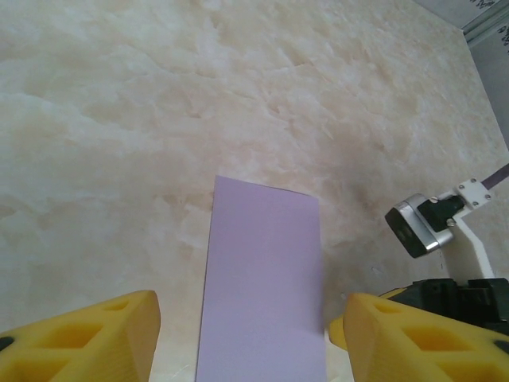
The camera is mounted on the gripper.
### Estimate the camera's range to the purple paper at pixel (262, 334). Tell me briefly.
Somewhere near 8.8 inches.

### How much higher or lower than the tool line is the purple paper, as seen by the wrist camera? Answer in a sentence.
Move 4.6 inches down.

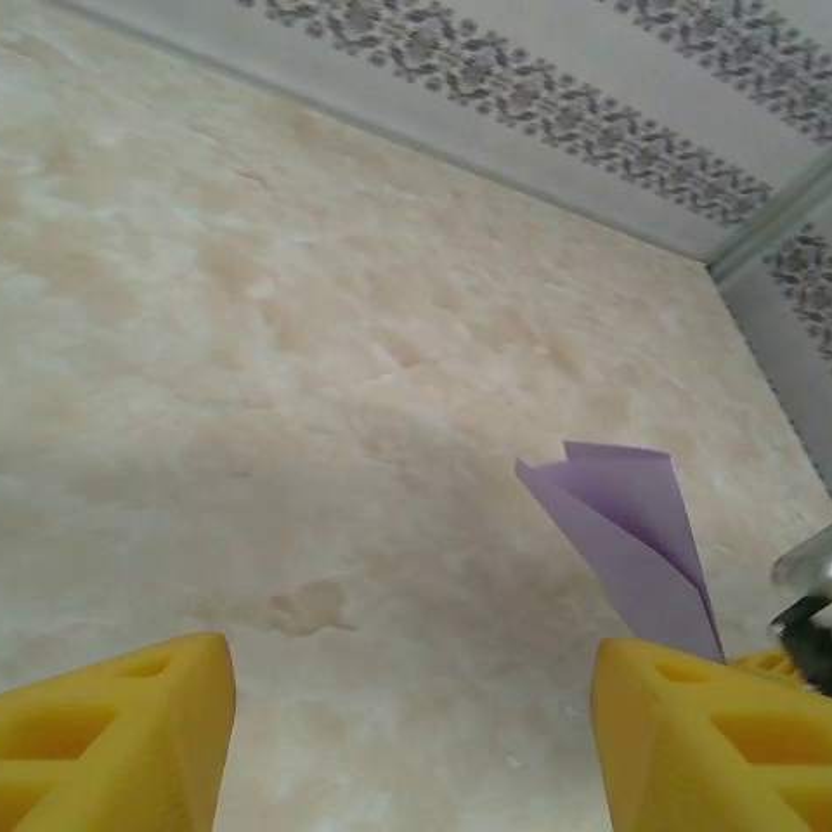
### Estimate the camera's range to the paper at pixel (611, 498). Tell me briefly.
Somewhere near 12.3 inches.

